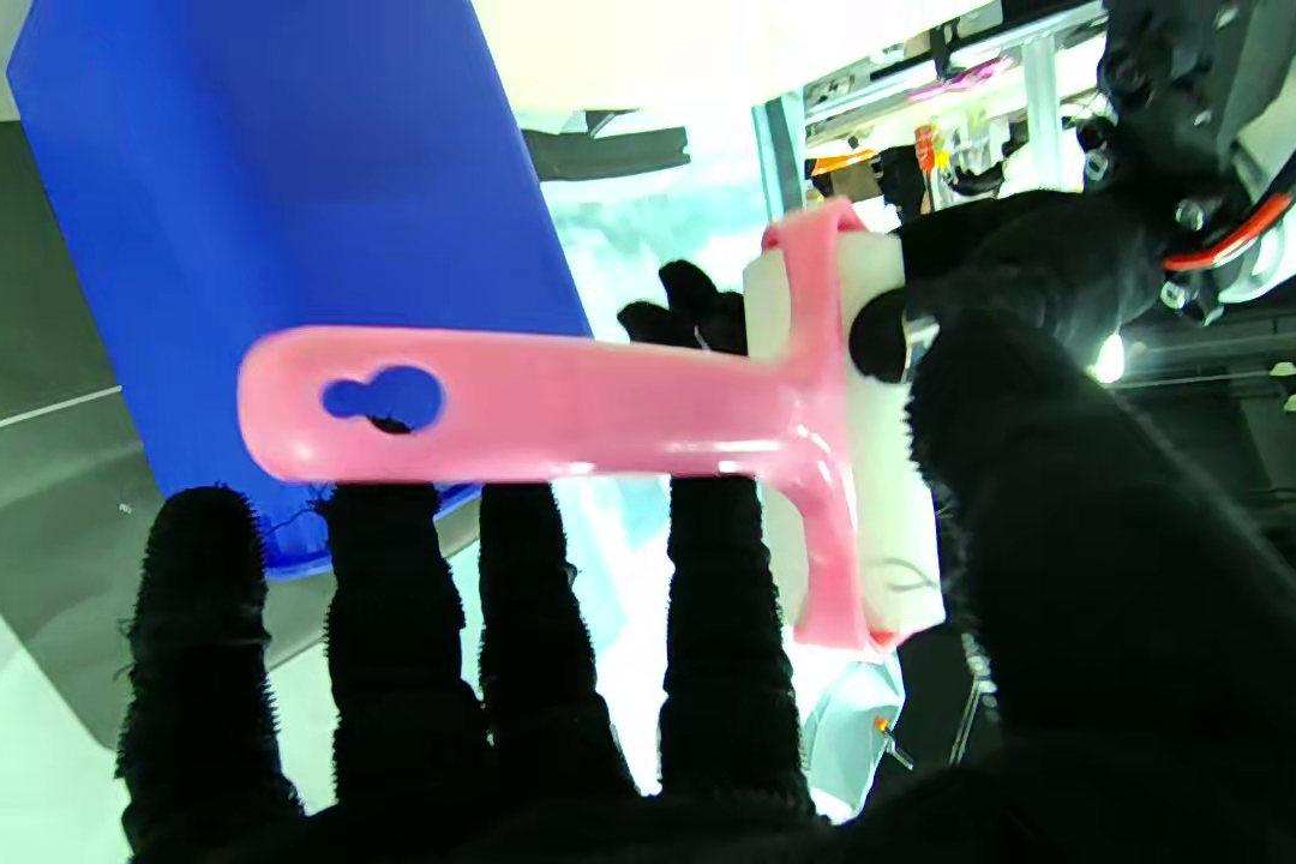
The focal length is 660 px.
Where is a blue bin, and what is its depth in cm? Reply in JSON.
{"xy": [276, 142], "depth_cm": 24.6}
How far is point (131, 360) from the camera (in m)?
0.315
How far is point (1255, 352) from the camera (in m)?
3.884
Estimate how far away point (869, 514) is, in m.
0.163
